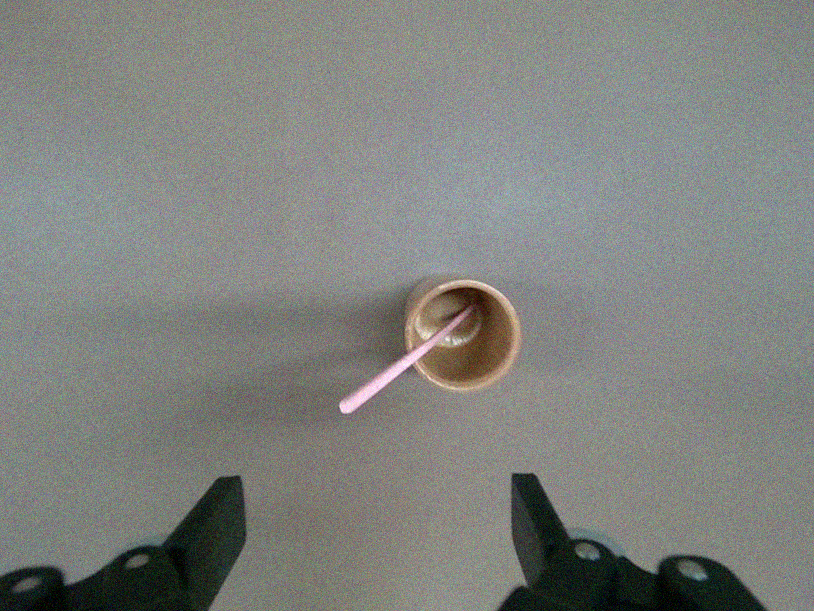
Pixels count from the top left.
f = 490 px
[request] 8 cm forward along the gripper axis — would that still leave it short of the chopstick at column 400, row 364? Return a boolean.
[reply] True
